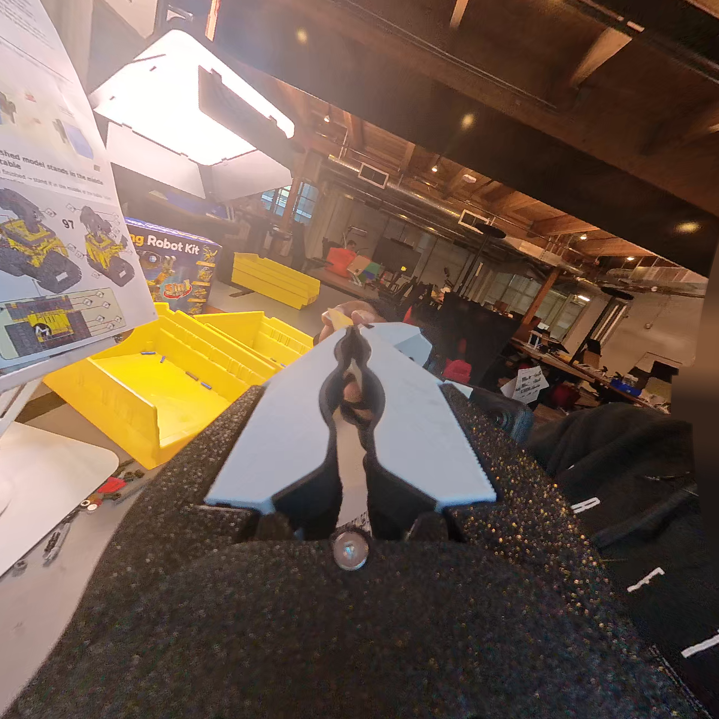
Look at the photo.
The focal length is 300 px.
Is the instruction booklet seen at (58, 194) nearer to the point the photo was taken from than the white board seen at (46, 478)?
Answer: Yes.
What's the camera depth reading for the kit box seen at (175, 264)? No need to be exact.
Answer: About 25 inches.
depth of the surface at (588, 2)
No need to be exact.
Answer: 79 inches from the camera.
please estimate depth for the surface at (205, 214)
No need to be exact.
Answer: It's roughly 26 inches from the lens.
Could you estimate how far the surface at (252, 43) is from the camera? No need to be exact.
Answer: Roughly 129 inches from the viewpoint.
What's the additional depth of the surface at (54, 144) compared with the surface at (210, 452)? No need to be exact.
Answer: Close to 8 inches.
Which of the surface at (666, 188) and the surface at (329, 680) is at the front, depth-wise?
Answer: Should be the surface at (329, 680).
